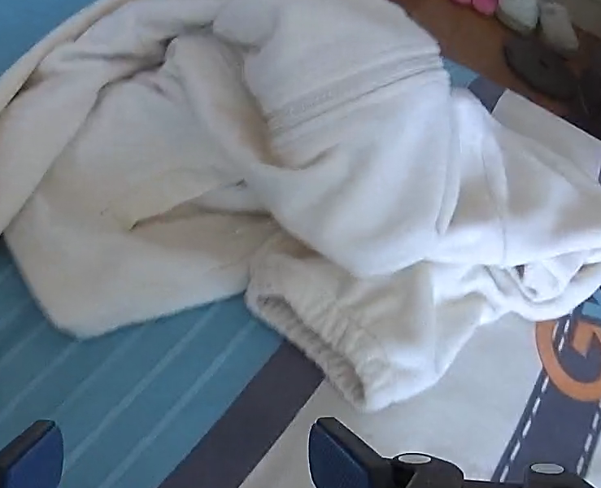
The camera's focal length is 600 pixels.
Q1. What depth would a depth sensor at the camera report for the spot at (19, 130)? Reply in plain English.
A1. Maybe 0.346 meters.

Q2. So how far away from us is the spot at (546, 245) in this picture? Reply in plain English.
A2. 0.373 meters from the camera.

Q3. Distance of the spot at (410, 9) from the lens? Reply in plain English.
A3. 1.523 meters, roughly.

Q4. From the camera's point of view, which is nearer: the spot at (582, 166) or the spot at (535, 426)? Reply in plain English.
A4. The spot at (535, 426), it seems.

